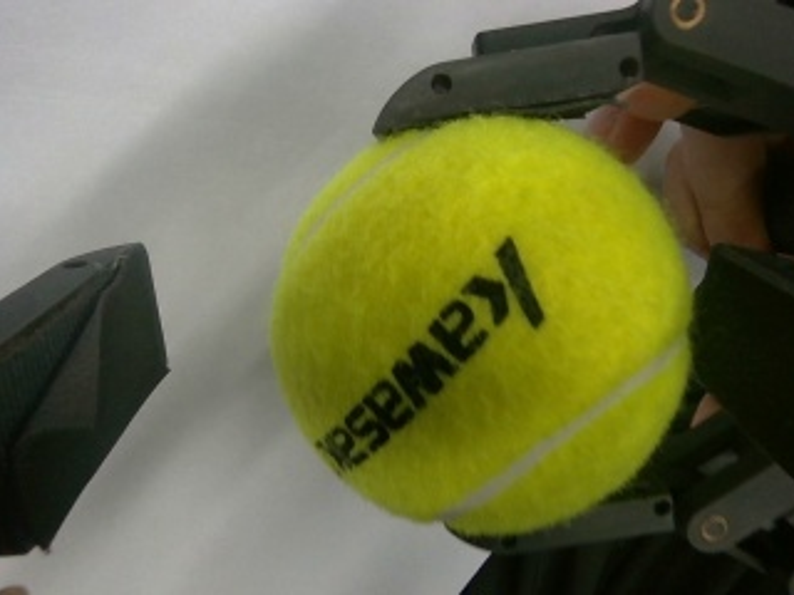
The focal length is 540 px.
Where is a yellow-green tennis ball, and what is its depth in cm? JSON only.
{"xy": [485, 296], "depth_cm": 6.4}
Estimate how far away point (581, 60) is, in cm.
8.4
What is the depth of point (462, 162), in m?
0.069
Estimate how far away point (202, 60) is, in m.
0.134
